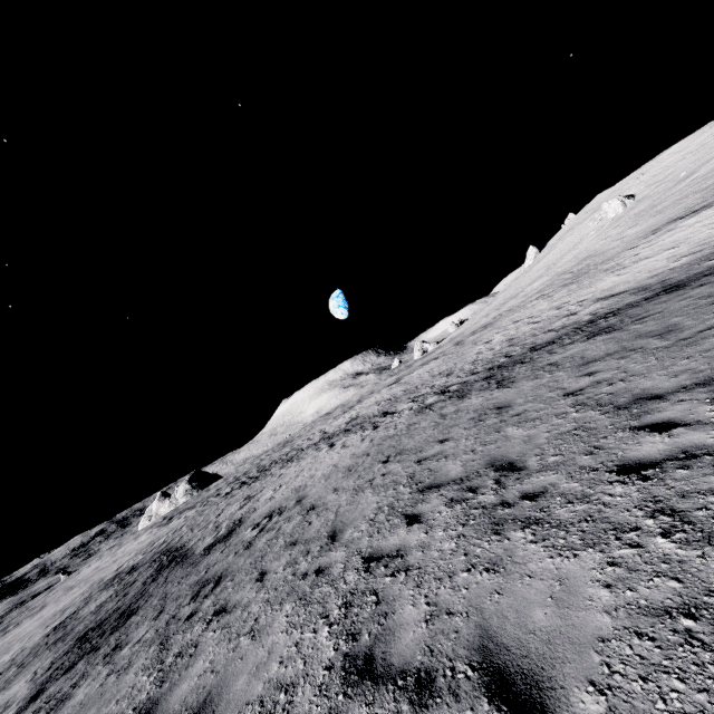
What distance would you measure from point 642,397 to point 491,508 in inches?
132

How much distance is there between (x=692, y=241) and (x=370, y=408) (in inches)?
983

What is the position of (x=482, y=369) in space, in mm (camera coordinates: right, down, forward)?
(6713, 686, 19094)

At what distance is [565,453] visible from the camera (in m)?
5.80

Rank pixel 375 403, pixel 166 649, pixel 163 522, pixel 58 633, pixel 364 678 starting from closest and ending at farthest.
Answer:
pixel 364 678
pixel 166 649
pixel 58 633
pixel 375 403
pixel 163 522

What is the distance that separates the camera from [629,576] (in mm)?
3135

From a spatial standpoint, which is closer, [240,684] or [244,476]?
[240,684]

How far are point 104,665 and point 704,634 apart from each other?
11.5 metres

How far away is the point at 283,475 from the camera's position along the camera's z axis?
77.4ft

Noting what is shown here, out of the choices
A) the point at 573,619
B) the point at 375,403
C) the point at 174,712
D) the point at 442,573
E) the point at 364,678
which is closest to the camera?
the point at 573,619

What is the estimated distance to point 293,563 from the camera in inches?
307

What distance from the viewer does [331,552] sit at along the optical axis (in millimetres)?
7230

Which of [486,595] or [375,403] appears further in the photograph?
[375,403]

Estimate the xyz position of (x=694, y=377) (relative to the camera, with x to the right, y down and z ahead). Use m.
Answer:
(5.48, 0.34, 5.80)

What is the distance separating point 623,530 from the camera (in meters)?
3.65

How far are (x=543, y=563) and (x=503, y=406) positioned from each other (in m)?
6.92

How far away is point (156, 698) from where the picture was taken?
562 cm

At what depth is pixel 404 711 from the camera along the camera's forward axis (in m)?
3.11

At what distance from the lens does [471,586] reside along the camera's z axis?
162 inches

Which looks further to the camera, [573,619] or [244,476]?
[244,476]

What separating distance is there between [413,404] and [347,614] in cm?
1684

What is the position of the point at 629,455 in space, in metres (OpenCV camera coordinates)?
(3.65, 1.32, 4.78)

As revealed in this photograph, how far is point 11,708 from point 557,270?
54449mm
